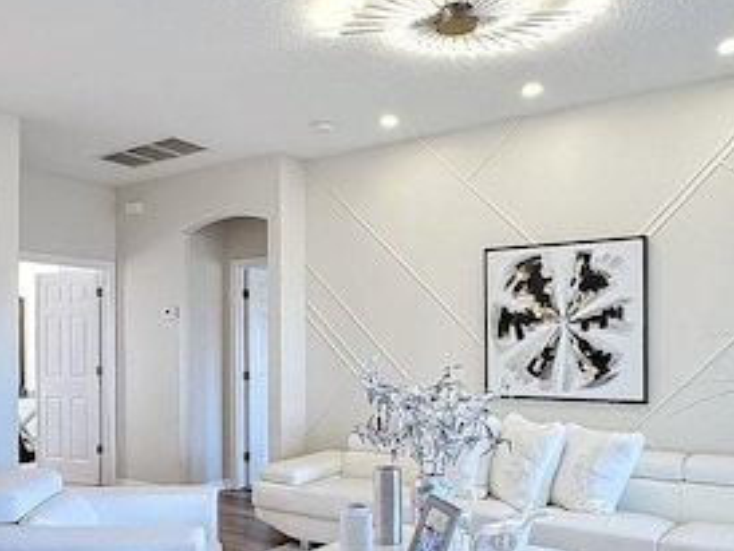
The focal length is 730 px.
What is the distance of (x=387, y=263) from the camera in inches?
215

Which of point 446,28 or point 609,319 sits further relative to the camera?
point 609,319

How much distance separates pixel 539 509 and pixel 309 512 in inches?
53.0

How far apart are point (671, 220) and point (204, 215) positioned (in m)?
3.44

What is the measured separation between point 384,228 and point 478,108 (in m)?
1.12

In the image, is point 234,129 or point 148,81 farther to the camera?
point 234,129

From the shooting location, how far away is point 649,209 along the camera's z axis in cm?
457

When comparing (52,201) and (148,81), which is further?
(52,201)

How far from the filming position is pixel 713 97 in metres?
4.47

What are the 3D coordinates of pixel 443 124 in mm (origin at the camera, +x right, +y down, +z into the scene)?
(479, -992, 5164)

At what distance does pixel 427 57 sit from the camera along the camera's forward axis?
13.0 feet

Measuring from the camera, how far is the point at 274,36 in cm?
359

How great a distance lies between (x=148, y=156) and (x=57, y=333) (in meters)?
2.26

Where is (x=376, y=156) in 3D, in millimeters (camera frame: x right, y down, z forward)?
(34, -859, 5613)

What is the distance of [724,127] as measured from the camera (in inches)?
174

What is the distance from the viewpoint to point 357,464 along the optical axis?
4.88 metres

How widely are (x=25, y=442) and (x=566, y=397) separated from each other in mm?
5662

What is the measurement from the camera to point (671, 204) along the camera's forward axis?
4.52 m

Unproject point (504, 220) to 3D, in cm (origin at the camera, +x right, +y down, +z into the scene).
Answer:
(88, -33, 502)

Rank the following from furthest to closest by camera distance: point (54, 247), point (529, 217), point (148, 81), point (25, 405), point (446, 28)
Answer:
point (25, 405)
point (54, 247)
point (529, 217)
point (148, 81)
point (446, 28)

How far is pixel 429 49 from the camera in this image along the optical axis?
373 centimetres

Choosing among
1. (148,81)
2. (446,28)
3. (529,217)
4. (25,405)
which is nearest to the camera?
(446,28)

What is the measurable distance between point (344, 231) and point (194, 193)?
137 centimetres
